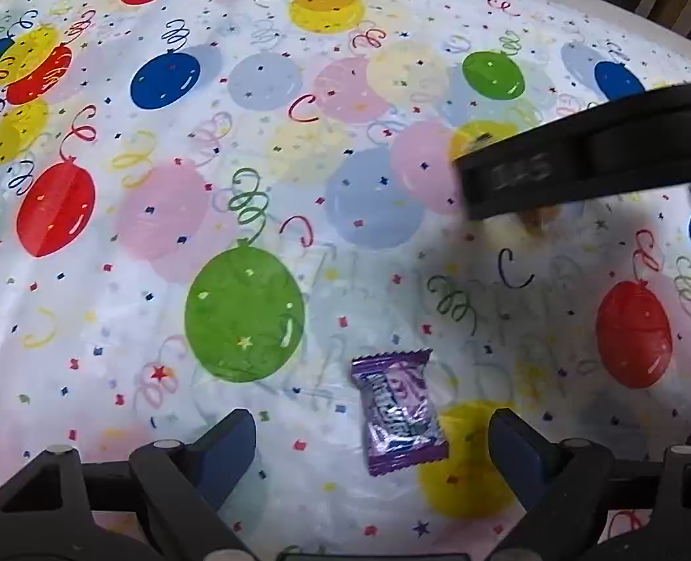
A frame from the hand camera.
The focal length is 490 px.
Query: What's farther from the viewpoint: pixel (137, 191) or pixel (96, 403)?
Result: Pixel (137, 191)
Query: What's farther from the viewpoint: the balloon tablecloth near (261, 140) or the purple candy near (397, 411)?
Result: The balloon tablecloth
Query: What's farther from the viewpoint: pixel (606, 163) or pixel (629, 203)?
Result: Pixel (629, 203)
